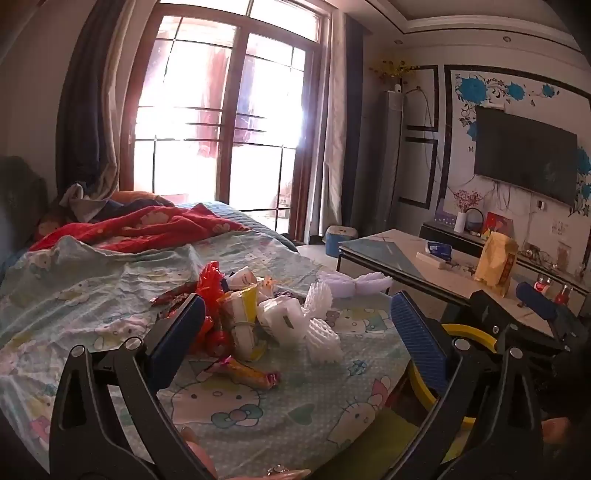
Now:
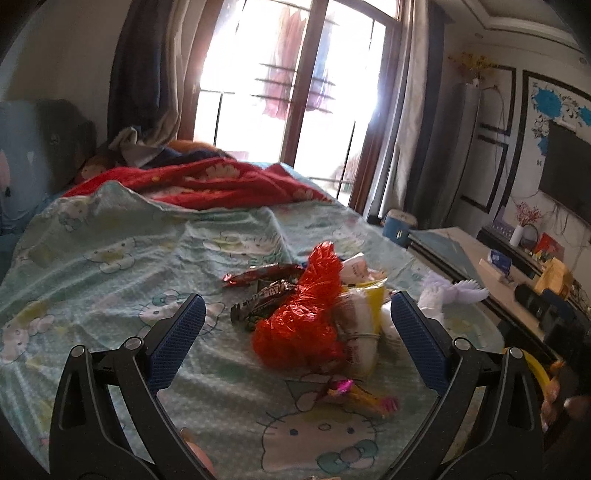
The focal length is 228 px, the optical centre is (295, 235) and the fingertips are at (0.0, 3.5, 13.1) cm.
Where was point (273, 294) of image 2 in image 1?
[176, 303]
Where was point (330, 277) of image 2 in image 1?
[209, 284]
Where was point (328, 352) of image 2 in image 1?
[215, 338]
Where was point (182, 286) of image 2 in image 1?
[123, 309]
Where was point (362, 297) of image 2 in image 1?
[238, 297]
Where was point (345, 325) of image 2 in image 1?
[229, 319]
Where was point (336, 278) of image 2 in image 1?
[216, 285]
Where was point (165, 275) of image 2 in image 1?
[111, 303]
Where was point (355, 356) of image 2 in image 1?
[235, 340]
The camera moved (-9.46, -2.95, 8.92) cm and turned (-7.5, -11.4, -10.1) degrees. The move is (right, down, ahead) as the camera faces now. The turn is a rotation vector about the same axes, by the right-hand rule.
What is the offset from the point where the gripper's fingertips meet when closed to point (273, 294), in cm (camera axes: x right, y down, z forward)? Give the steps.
Same point in image 1: (176, 303)
Lens distortion: too large to triangulate
Estimated depth ≈ 22.8 cm
Right of the camera ≈ -2.3 cm
Down from the camera ≈ 6.1 cm
From the fingertips = (right, down, depth) − fingertips = (-2.3, 6.1, 22.8) − (0.0, 3.5, 13.1) = (-2.3, 2.6, 9.7) cm
Would the fingertips close on that exact spot? no
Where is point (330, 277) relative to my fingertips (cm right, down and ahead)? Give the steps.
Same point in image 1: (209, 284)
Lens distortion: too large to triangulate
Estimated depth ≈ 21.9 cm
Right of the camera = (x − centre x) × depth ÷ focal length = (330 − 295) × 21.9 ÷ 228 = 3.4 cm
Down from the camera = (y − centre y) × depth ÷ focal length = (277 − 235) × 21.9 ÷ 228 = 4.0 cm
From the fingertips = (right, down, depth) − fingertips = (3.4, 4.0, 21.9) − (0.0, 3.5, 13.1) = (3.4, 0.5, 8.8) cm
Would the fingertips close on that exact spot? no
